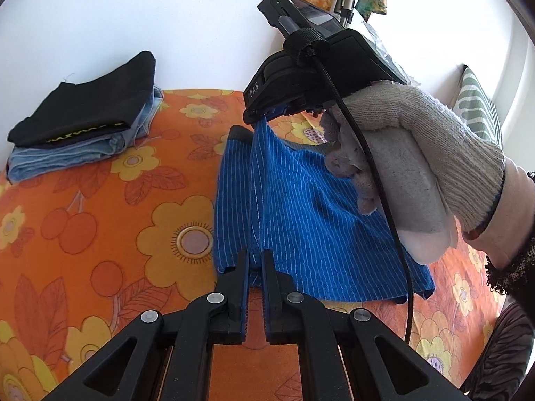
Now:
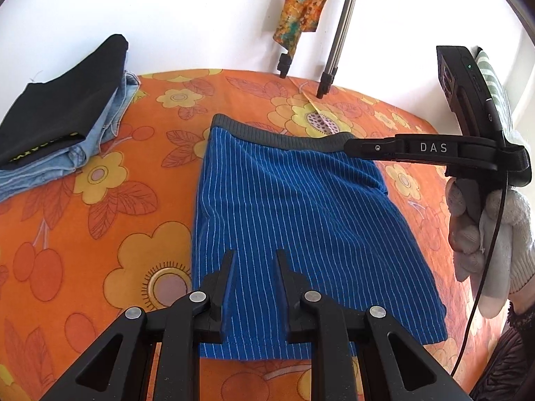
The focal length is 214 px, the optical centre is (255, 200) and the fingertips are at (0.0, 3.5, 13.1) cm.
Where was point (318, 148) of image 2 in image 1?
[318, 150]
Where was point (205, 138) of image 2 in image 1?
[223, 141]
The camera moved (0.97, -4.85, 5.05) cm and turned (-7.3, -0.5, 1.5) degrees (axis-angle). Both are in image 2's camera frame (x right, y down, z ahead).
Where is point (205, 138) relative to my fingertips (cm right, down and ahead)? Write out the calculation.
Same point in image 1: (223, 141)
Lens distortion: small
Corrected for the turn = (223, 141) rotated by (7.3, 0.5, -1.5) degrees = (222, 111)
Shift in y = 111 - 138 = -27 px
Pixels from centre = 111 - 200 = -89 px
Depth = (focal length * move down - pixels from centre * move ahead) / shift = (214 * (-4.85) - (-89) * 5.05) / (-27) = (-1037.9 - (-449.45)) / (-27) = -588.45 / (-27) = 21.8 cm
Right of the camera ≈ -5.3 cm
Down from the camera ≈ -6.7 cm
From the fingertips = (right, down, depth) - fingertips = (-5.3, -6.7, 21.8) - (0.0, 3.5, 13.1) = (-5.3, -10.2, 8.7) cm
Between the fingers? no
